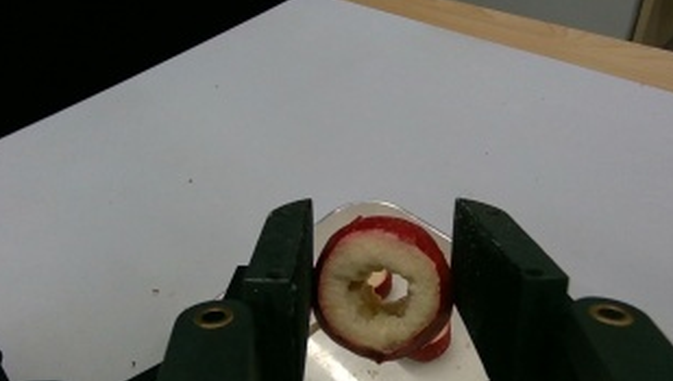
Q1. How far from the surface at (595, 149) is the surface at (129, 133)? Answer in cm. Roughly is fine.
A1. 37

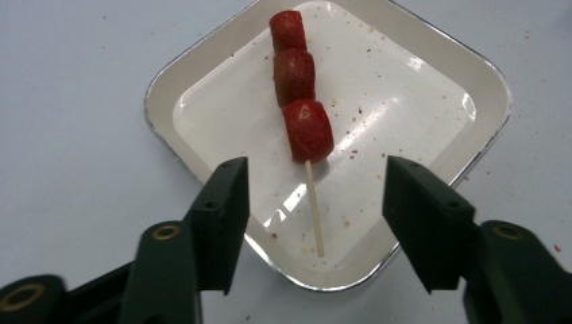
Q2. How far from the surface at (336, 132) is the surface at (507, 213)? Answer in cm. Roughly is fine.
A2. 9

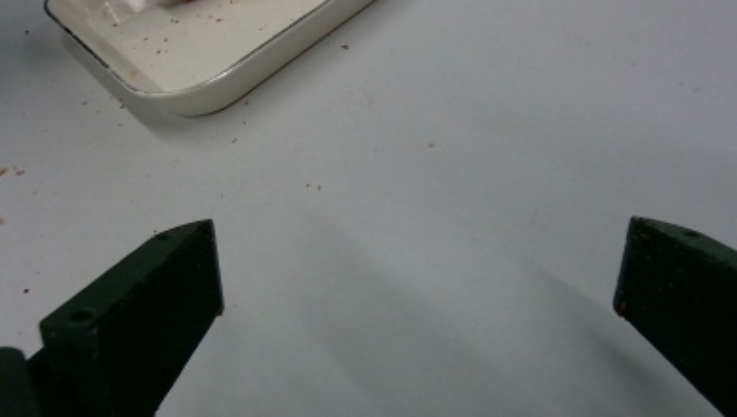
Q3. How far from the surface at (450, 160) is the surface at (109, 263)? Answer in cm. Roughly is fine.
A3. 12

